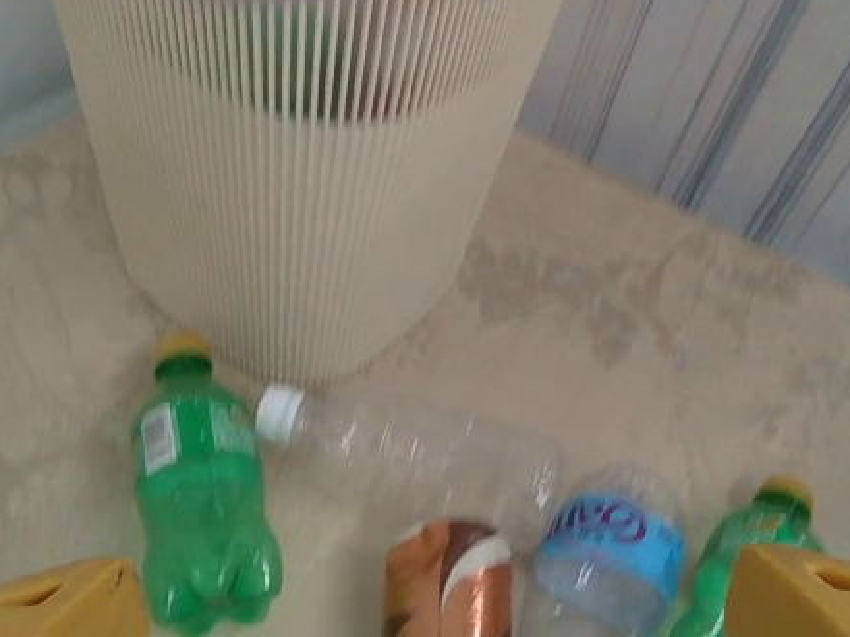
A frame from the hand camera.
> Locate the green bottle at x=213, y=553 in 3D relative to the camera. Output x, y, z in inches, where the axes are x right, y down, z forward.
(-3.6, 4.3, 13.1)
